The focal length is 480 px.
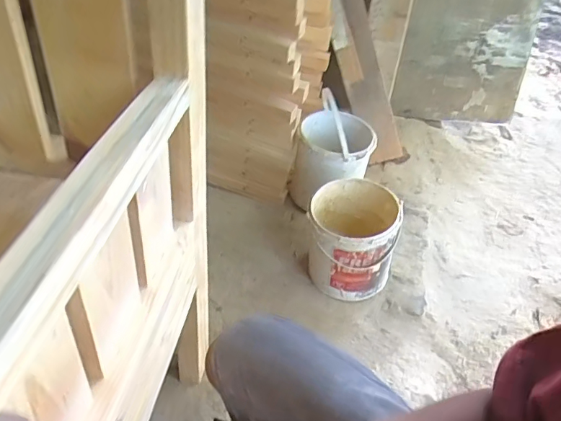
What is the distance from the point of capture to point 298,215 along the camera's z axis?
3.843 feet

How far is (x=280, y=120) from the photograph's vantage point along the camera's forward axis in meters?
1.069

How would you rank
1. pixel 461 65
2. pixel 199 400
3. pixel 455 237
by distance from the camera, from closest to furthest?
pixel 199 400, pixel 455 237, pixel 461 65

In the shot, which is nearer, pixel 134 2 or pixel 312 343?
pixel 134 2

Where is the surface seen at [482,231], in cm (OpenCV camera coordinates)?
(52.1, 5.5, 123.7)

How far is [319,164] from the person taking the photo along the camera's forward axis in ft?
3.600

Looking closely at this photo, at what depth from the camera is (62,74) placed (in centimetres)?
50.6

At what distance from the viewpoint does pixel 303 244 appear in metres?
1.130

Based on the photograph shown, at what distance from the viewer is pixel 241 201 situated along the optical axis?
116.6 centimetres

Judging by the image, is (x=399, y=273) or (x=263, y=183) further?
(x=263, y=183)

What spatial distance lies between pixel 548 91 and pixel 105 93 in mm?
2072

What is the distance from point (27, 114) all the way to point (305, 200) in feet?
2.611

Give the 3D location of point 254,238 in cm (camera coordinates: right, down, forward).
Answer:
(-6.1, 6.6, 111.9)

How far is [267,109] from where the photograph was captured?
1.058 metres

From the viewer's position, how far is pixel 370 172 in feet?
4.312

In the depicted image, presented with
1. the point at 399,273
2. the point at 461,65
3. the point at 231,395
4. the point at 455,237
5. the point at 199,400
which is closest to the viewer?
the point at 231,395

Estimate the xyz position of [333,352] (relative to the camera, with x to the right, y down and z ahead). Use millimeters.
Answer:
(62, 165, 557)

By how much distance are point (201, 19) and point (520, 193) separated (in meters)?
1.180

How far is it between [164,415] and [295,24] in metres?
0.728

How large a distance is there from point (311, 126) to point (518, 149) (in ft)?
2.690

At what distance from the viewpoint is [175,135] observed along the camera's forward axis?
1.670ft

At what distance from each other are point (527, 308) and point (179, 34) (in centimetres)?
101.0

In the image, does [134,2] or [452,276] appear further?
[452,276]
